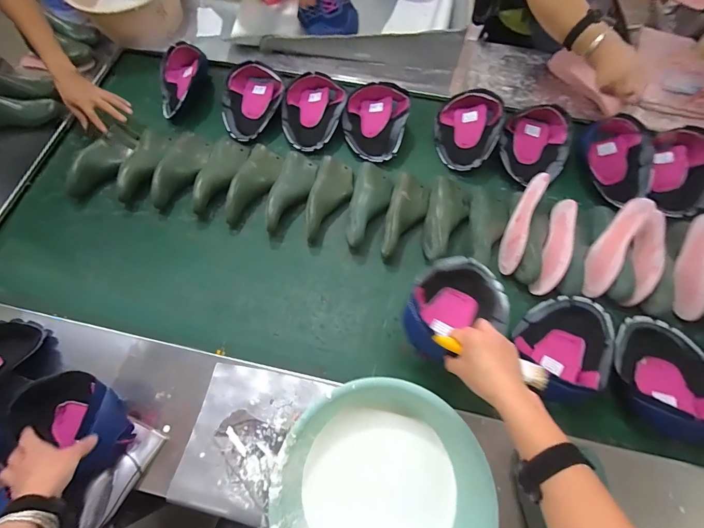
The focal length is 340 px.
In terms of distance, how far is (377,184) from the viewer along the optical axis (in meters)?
0.791

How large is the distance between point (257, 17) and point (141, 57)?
0.364 meters

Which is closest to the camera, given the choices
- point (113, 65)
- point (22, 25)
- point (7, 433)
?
point (7, 433)

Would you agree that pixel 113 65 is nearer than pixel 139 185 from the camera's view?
No

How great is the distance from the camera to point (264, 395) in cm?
63.5

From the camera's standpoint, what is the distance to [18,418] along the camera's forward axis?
568 mm

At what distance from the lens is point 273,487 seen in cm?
48.0

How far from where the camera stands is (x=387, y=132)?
2.856 feet

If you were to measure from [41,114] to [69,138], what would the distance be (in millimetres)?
72

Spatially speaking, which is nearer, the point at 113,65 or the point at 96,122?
the point at 96,122

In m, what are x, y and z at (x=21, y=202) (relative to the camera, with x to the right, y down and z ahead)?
(-0.789, -0.146, 0.816)

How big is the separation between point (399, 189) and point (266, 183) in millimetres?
302

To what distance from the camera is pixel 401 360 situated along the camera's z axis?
2.215ft

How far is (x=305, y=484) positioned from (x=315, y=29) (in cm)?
112.6

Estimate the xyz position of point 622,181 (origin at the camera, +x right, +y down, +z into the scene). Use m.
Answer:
(0.637, -0.195, 0.806)

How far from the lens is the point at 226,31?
99.1 centimetres

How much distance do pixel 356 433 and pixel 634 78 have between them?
0.849m

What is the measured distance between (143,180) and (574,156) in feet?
3.428

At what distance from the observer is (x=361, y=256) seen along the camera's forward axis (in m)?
0.766

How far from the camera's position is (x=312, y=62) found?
3.188 ft

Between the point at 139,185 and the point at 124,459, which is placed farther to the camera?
the point at 139,185

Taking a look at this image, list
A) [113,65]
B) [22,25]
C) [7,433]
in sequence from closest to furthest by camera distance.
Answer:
1. [7,433]
2. [22,25]
3. [113,65]

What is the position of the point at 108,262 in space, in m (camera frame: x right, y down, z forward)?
(-0.546, -0.003, 0.765)
